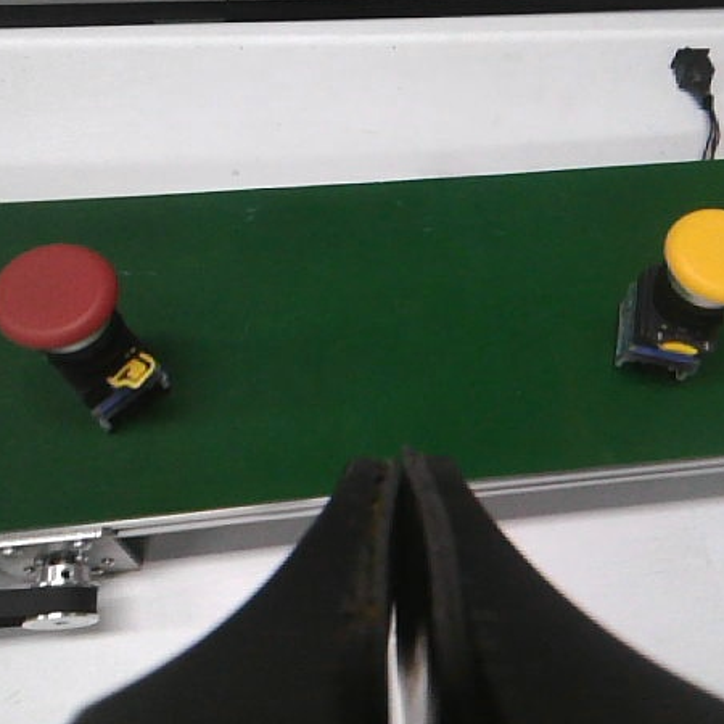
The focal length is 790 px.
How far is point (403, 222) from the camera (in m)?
0.359
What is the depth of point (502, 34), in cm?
51.4
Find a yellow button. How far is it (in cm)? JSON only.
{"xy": [721, 256], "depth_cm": 27.4}
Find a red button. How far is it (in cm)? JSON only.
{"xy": [55, 293], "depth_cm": 25.5}
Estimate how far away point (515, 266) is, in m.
0.353
